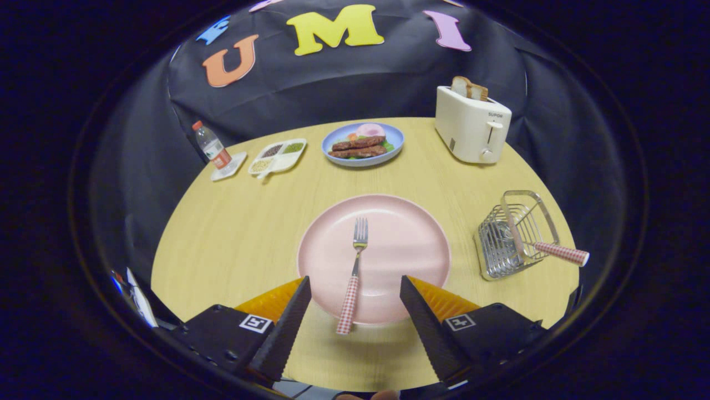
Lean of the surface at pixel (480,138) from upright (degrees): 4°
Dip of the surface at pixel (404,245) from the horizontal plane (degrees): 2°
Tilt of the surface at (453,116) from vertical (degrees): 3°
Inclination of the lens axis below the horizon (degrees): 49°
